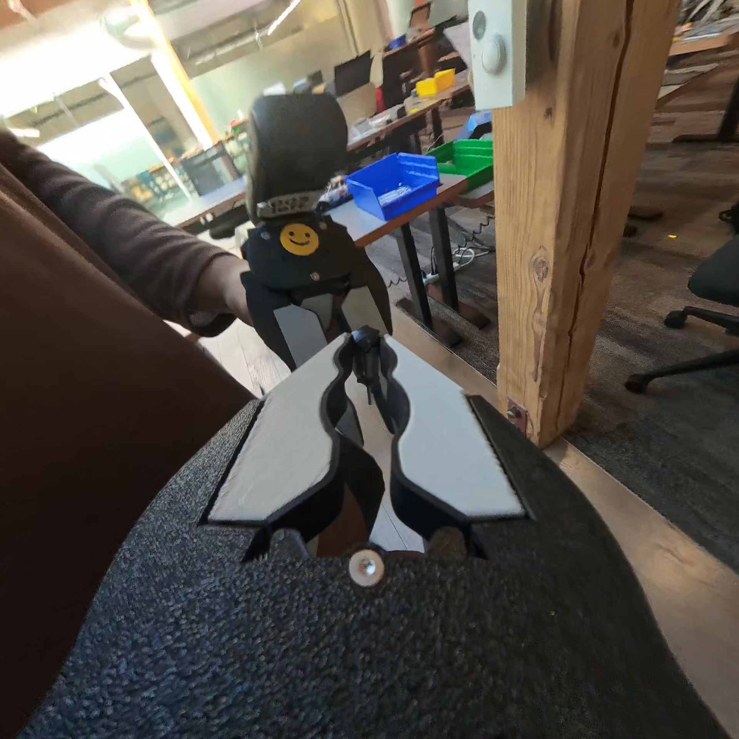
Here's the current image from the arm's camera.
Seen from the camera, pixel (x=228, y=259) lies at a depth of 29 centimetres.
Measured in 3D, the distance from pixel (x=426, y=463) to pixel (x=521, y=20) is 57 centimetres.
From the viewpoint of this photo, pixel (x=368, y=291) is 22 centimetres away.
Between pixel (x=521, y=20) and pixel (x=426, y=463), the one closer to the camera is pixel (x=426, y=463).
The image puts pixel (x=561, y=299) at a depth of 65 centimetres.
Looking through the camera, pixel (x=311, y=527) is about 7 centimetres away.
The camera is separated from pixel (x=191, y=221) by 222 centimetres.
